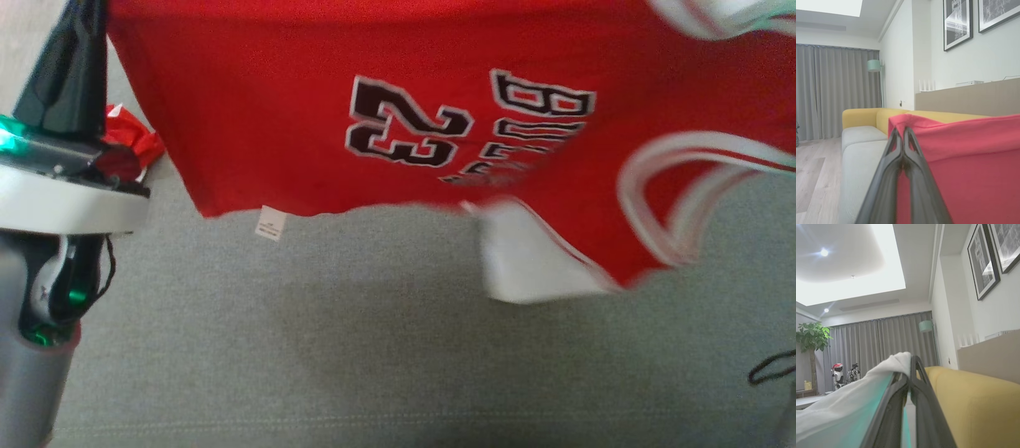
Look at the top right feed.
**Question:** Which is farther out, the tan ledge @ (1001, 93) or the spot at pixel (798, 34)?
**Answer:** The spot at pixel (798, 34)

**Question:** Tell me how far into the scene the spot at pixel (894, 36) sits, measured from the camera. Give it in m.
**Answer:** Approximately 2.77m

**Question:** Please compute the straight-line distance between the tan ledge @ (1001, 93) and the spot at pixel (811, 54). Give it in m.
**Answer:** Approximately 3.74m

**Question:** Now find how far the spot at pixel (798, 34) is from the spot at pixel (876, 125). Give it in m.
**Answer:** Approximately 2.56m

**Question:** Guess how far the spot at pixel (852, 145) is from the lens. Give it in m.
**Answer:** Approximately 1.50m

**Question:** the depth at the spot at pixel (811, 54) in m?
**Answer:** Approximately 3.27m

